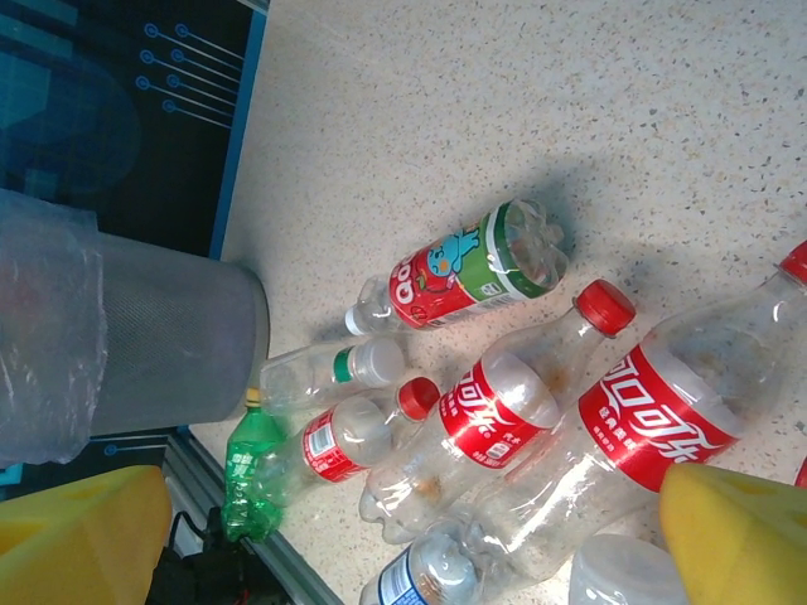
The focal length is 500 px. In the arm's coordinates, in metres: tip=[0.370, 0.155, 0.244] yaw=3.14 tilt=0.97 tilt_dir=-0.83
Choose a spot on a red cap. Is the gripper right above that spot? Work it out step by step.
Red cap: at (600, 303)
Where the gripper would land: (698, 439)
Gap right in the picture: about -0.043 m
Gap up in the picture: about 0.070 m
Picture right, in the arm's axes = (cos(yaw), sin(yaw)) = (cos(3.14), sin(3.14)) = (-1.000, 0.002)
Picture up, in the arm's axes = (-sin(yaw), cos(yaw)) = (-0.002, -1.000)
Move = gap right * picture right + gap up * picture up = -0.043 * (-1.000, 0.002) + 0.070 * (-0.002, -1.000) = (0.043, -0.070) m
Target = tip + move = (0.370, 0.155) + (0.043, -0.070) = (0.413, 0.085) m
Length of the move = sqrt(0.043^2 + (-0.070)^2) = 0.082 m
Lined up (within 0.02 m)? 0.082 >= 0.02, so no
